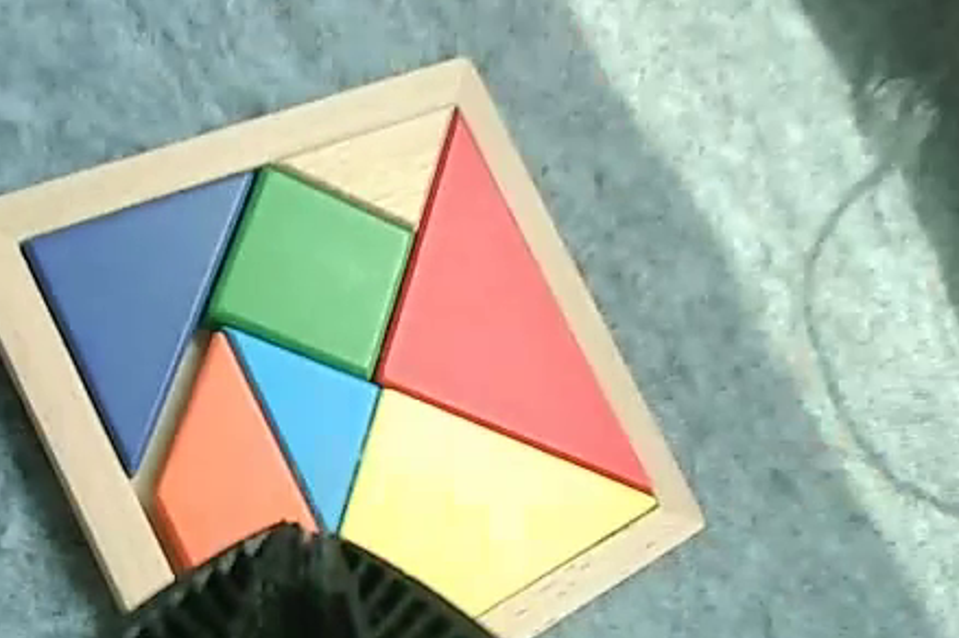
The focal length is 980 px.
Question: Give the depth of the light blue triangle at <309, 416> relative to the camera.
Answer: 19.2 centimeters.

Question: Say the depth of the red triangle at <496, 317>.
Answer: 21.4 centimeters.

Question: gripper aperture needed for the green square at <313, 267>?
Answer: 3.6 centimeters.

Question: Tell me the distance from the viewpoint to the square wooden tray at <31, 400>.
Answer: 17.5 centimeters.

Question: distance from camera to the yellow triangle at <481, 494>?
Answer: 20.2 centimeters.

